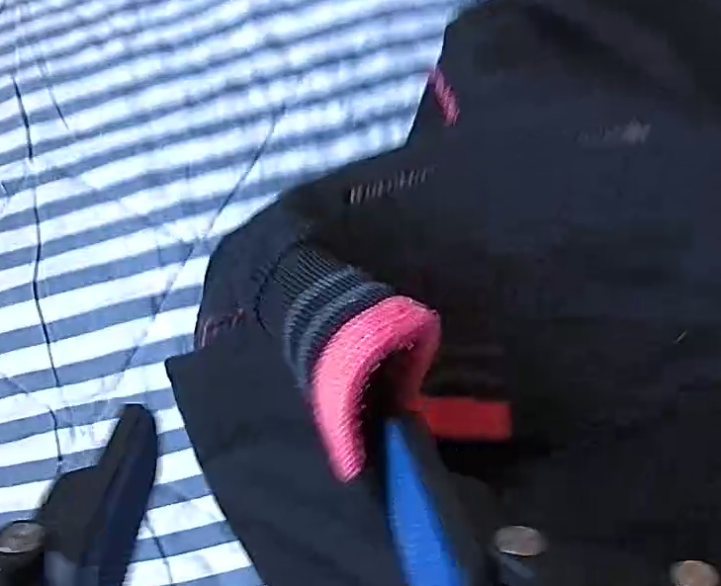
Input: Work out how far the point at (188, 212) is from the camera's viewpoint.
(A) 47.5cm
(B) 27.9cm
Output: (B)
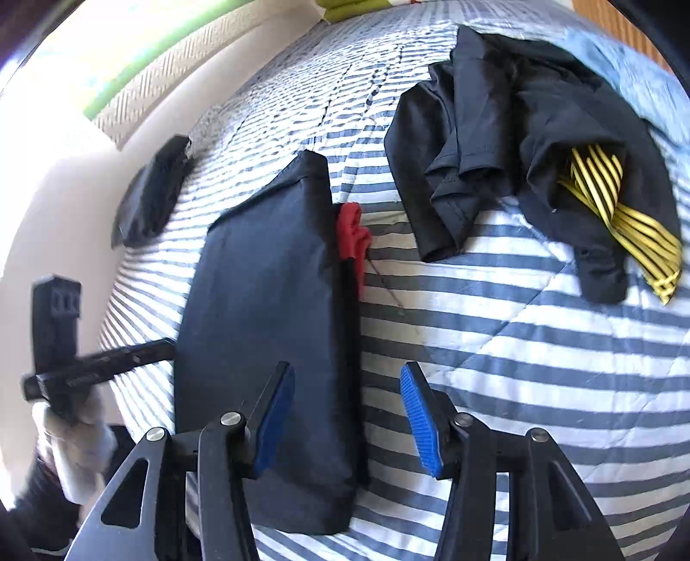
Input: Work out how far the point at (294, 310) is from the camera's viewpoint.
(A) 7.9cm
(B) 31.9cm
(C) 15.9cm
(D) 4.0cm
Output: (C)
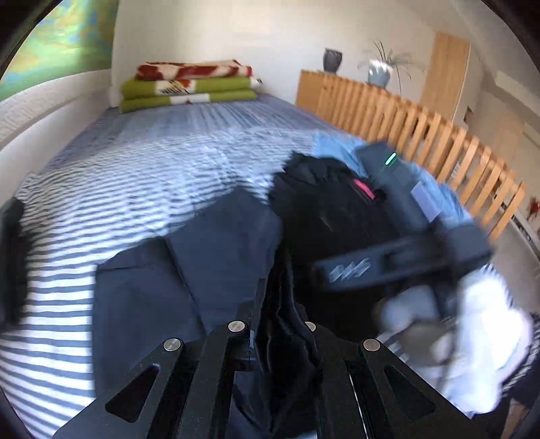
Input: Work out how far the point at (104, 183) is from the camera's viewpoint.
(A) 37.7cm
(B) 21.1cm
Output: (A)
